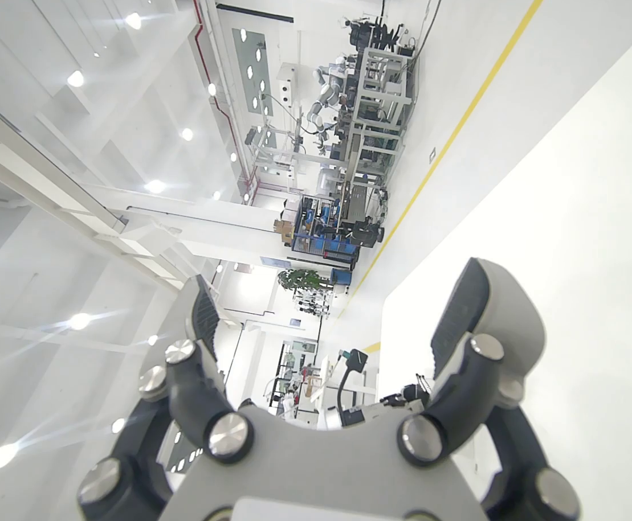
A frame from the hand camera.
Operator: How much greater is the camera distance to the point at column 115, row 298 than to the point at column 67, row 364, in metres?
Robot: 0.71 m
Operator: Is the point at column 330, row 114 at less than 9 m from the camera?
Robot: Yes
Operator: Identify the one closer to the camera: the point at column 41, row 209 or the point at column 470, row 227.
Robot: The point at column 470, row 227
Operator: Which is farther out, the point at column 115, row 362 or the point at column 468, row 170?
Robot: The point at column 115, row 362
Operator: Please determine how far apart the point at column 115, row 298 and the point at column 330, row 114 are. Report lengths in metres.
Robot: 5.18 m
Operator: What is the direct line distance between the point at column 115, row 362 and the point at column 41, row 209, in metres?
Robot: 2.94 m
